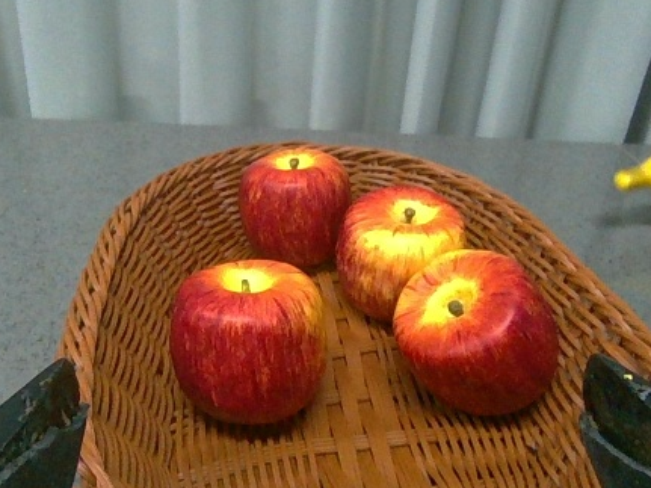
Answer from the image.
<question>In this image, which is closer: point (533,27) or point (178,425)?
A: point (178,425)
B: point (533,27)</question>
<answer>A</answer>
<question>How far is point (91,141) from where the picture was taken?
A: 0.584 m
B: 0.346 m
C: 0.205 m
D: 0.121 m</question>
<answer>A</answer>
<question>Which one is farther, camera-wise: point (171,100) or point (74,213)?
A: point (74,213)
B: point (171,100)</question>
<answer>B</answer>
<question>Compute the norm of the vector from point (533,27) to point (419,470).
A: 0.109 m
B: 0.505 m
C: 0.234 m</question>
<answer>B</answer>
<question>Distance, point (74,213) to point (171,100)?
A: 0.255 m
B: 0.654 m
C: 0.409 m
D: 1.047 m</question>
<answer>A</answer>
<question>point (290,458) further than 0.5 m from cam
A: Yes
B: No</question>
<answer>B</answer>
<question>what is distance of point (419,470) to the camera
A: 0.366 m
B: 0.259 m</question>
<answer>B</answer>
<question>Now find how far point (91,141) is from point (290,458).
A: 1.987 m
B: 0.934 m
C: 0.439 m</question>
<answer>C</answer>
